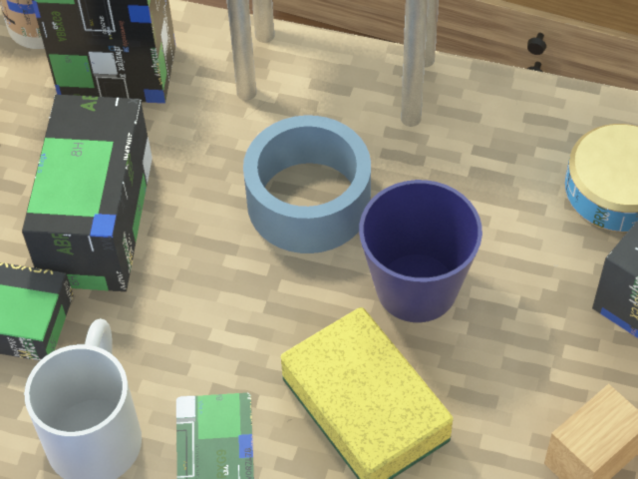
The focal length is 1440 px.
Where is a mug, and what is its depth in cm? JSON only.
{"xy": [83, 403], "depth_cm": 104.1}
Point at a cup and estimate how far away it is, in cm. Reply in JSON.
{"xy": [419, 246], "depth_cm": 110.0}
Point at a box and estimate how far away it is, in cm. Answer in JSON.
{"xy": [90, 191], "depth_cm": 105.6}
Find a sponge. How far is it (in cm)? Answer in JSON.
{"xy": [366, 397], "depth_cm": 100.4}
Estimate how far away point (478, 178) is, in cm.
115.0
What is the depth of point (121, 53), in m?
1.15
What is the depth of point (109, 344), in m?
1.03
